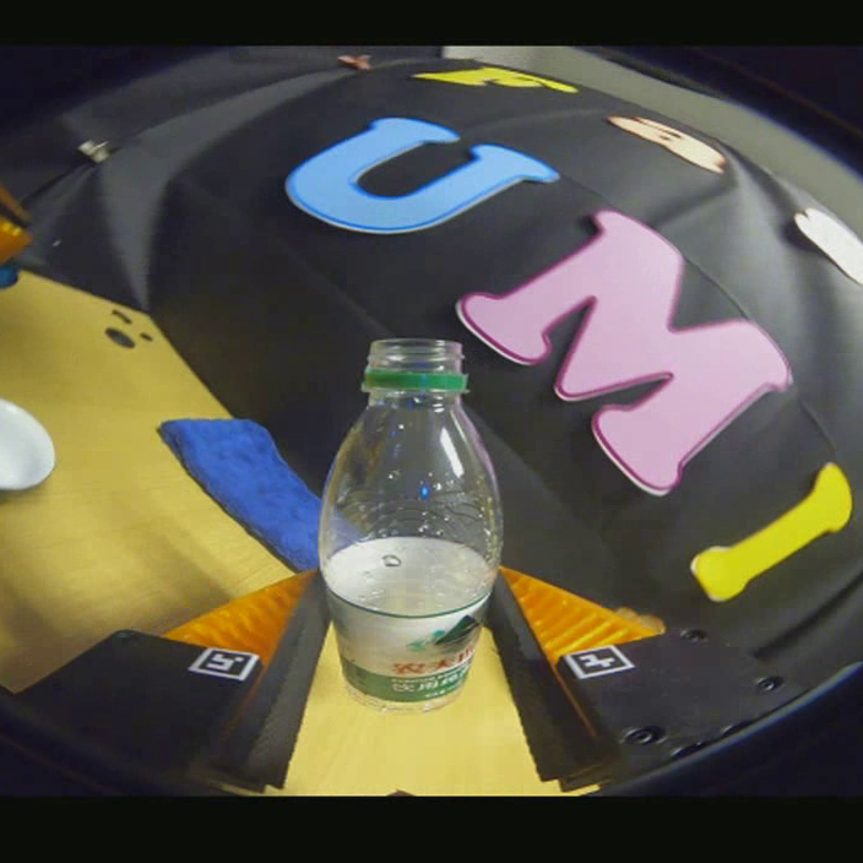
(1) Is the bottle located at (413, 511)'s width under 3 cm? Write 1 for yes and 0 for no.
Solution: 0
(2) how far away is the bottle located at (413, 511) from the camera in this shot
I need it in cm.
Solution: Approximately 11 cm.
